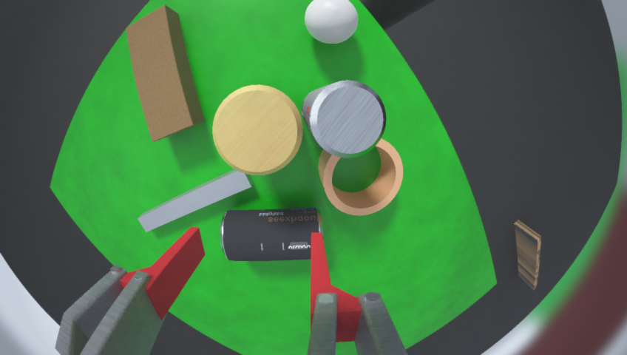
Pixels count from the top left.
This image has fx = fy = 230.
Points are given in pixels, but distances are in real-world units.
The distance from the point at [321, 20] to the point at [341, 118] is 12 cm.
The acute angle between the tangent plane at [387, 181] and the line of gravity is 0 degrees.
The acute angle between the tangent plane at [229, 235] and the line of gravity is 56 degrees.
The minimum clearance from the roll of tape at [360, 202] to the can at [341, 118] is 1 cm.
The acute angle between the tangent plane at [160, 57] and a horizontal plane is 0 degrees.
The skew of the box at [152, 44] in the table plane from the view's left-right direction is 76 degrees.
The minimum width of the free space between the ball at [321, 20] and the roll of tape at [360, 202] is 10 cm.
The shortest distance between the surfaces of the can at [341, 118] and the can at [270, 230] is 9 cm.
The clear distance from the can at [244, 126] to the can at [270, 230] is 8 cm.
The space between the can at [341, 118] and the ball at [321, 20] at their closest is 5 cm.
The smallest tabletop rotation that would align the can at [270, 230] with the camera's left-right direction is 0 degrees.
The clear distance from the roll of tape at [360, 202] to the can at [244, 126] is 4 cm.
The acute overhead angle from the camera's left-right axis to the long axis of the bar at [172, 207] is 21 degrees.
